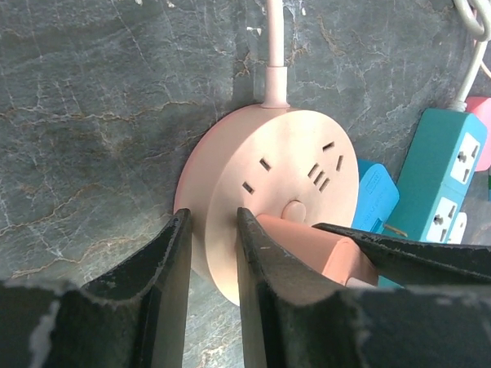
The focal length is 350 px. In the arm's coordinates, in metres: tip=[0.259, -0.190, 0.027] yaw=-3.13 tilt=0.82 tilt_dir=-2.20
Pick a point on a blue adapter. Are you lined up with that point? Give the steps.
Blue adapter: at (375, 196)
Spot straight below the gripper: (212, 217)
Gap right in the picture: about 0.130 m
Gap up in the picture: about -0.018 m, after correcting for the viewing angle (in raw pixels, the point is above the landing spot)
Picture right, in the arm's axes = (cos(yaw), sin(yaw)) = (cos(-3.13), sin(-3.13)) = (-1.000, -0.012)
Picture up, in the arm's axes = (-sin(yaw), cos(yaw)) = (0.012, -1.000)
Move = gap right * picture right + gap up * picture up = 0.130 * (-1.000, -0.012) + (-0.018) * (0.012, -1.000) = (-0.130, 0.016) m
Goal = tip + move = (0.259, -0.190) + (-0.130, 0.016) = (0.129, -0.174) m
Length of the move = sqrt((-0.130)^2 + 0.016^2) = 0.131 m
Lined up (within 0.02 m)? 0.131 >= 0.02, so no
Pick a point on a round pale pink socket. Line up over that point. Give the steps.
Round pale pink socket: at (281, 172)
Spot straight below the gripper: (212, 217)
Gap right in the picture: about 0.034 m
Gap up in the picture: about 0.016 m
Picture right, in the arm's axes = (cos(yaw), sin(yaw)) = (cos(-3.13), sin(-3.13)) = (-1.000, -0.012)
Picture up, in the arm's axes = (-sin(yaw), cos(yaw)) = (0.012, -1.000)
Move = gap right * picture right + gap up * picture up = 0.034 * (-1.000, -0.012) + 0.016 * (0.012, -1.000) = (-0.034, -0.016) m
Goal = tip + move = (0.259, -0.190) + (-0.034, -0.016) = (0.225, -0.206) m
Length of the move = sqrt((-0.034)^2 + (-0.016)^2) = 0.038 m
Lined up before moving (within 0.02 m)? 0.038 >= 0.02, so no
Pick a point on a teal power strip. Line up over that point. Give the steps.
Teal power strip: at (441, 177)
Spot straight below the gripper: (212, 217)
Gap right in the picture: about 0.190 m
Gap up in the picture: about -0.011 m, after correcting for the viewing angle (in raw pixels, the point is above the landing spot)
Picture right, in the arm's axes = (cos(yaw), sin(yaw)) = (cos(-3.13), sin(-3.13)) = (-1.000, -0.012)
Picture up, in the arm's axes = (-sin(yaw), cos(yaw)) = (0.012, -1.000)
Move = gap right * picture right + gap up * picture up = 0.190 * (-1.000, -0.012) + (-0.011) * (0.012, -1.000) = (-0.190, 0.009) m
Goal = tip + move = (0.259, -0.190) + (-0.190, 0.009) = (0.069, -0.181) m
Length of the move = sqrt((-0.190)^2 + 0.009^2) = 0.190 m
Lined up before moving (within 0.02 m)? 0.190 >= 0.02, so no
